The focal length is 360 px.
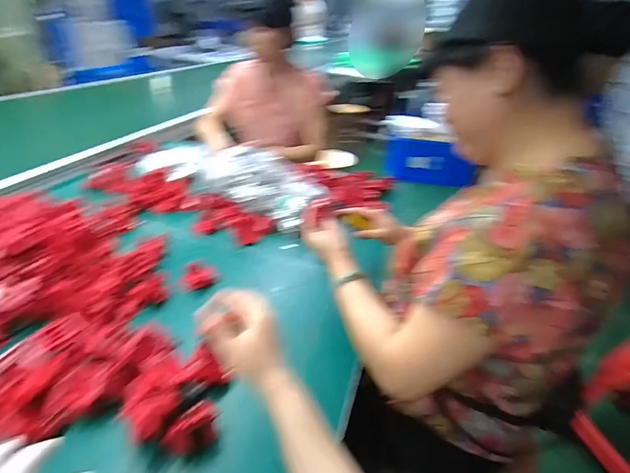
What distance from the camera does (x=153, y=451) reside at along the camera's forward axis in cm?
45.5

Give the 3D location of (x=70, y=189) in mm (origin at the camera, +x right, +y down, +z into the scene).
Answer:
(-699, -134, 1025)

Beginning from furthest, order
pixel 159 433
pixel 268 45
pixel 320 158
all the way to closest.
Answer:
pixel 320 158
pixel 268 45
pixel 159 433

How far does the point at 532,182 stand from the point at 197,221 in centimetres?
74.2

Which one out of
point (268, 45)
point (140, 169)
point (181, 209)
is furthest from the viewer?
point (268, 45)

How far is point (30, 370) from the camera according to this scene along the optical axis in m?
0.494

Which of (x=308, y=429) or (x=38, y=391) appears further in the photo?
(x=38, y=391)

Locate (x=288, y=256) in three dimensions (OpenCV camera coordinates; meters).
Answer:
(-0.065, 0.049, 0.878)

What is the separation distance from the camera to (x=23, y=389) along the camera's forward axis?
47.2cm

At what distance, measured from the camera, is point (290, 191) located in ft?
3.292

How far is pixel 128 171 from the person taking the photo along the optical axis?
1143 millimetres

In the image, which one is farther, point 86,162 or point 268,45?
point 268,45

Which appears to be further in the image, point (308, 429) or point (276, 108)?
point (276, 108)

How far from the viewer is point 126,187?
105.5cm

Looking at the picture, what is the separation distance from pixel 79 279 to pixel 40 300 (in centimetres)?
6.4

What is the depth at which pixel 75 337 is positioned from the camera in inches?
21.73

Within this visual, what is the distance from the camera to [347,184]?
3.776ft

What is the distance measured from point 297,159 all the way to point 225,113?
354 millimetres

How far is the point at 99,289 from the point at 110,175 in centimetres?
60.6

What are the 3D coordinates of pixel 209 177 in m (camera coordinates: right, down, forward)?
(-0.329, -0.184, 1.111)

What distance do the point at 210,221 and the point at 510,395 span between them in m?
0.732

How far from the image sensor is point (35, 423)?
450mm

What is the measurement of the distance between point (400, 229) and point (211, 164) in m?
0.694
